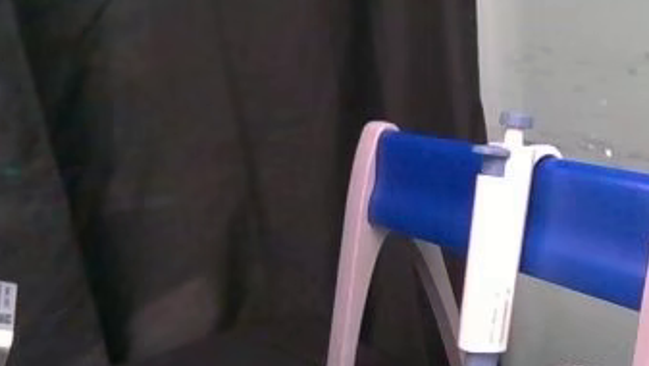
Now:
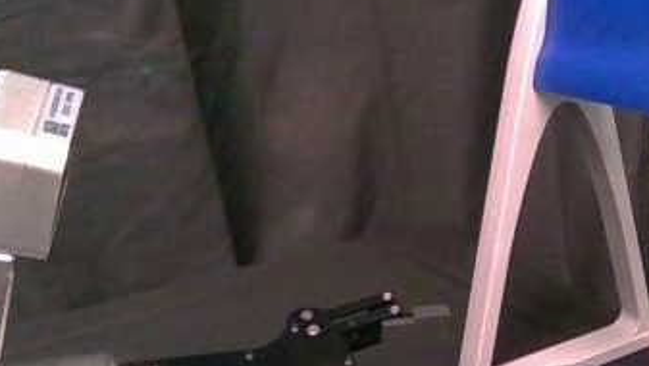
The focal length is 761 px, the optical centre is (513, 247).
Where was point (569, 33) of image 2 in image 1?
[392, 183]
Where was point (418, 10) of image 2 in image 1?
[277, 128]
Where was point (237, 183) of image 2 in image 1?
[111, 289]
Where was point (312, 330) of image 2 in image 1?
out of view
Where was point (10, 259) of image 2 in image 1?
out of view
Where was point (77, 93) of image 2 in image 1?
[14, 286]
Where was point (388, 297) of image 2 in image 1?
out of view
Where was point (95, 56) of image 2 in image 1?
out of view
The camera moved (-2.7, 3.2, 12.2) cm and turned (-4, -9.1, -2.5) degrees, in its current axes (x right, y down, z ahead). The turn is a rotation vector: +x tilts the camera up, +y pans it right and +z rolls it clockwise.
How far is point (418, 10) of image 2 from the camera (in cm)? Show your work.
Match in image 1: (277, 128)
Lens distortion: small
Corrected for the turn = (277, 128) rotated by (4, 9.1, 2.5) degrees = (408, 71)
Parallax in y = 71 - 10 = 61 px
Pixels from centre = 71 - 247 = -176 px
Depth = (focal length · move down - pixels from centre · move ahead) / parallax = (761 · 3.2 - (-176) · 12.2) / 61 = (2435.2 - (-2147.2)) / 61 = 4582.4 / 61 = 75.1 cm
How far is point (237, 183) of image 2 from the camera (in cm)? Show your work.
Match in image 1: (111, 289)
Lens distortion: small
Corrected for the turn = (111, 289) rotated by (4, 9.1, 2.5) degrees = (255, 221)
Parallax in y = 221 - 183 = 38 px
Pixels from centre = 221 - 247 = -26 px
Depth = (focal length · move down - pixels from centre · move ahead) / parallax = (761 · 3.2 - (-26) · 12.2) / 38 = (2435.2 - (-317.2)) / 38 = 2752.4 / 38 = 72.4 cm
